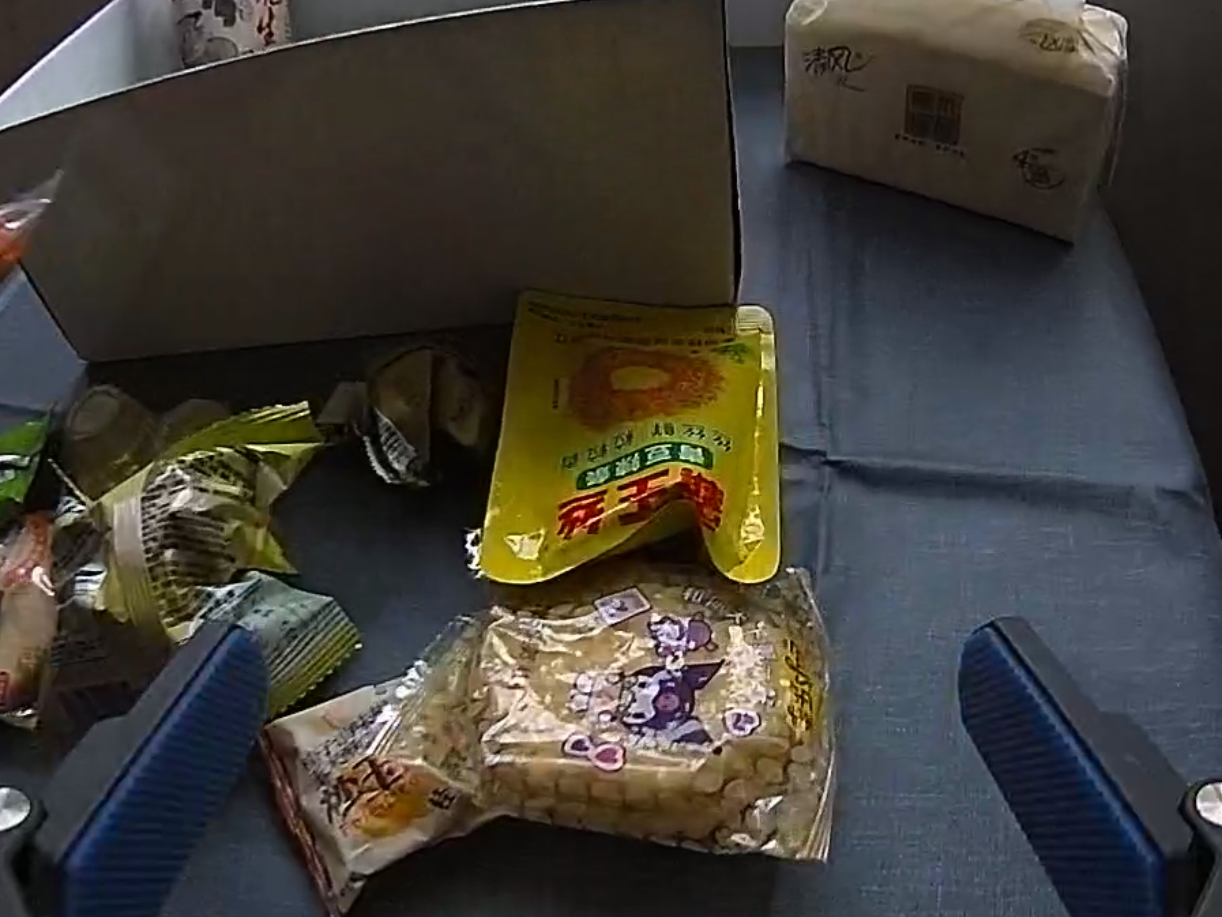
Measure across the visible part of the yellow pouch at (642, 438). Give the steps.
Actual size: about 8.1 cm
Endpoints: (500, 438), (779, 438)
Size in the image = 779 - 500 = 279 px
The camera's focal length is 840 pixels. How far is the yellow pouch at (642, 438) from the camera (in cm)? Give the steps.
Depth = focal length * actual size / size in the image = 840 * 8.1 / 279 = 24.4 cm
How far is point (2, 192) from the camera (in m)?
0.259
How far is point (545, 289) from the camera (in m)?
0.294
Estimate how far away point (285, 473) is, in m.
0.219
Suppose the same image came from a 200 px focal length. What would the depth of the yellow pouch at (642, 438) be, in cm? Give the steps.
Depth = focal length * actual size / size in the image = 200 * 8.1 / 279 = 5.8 cm
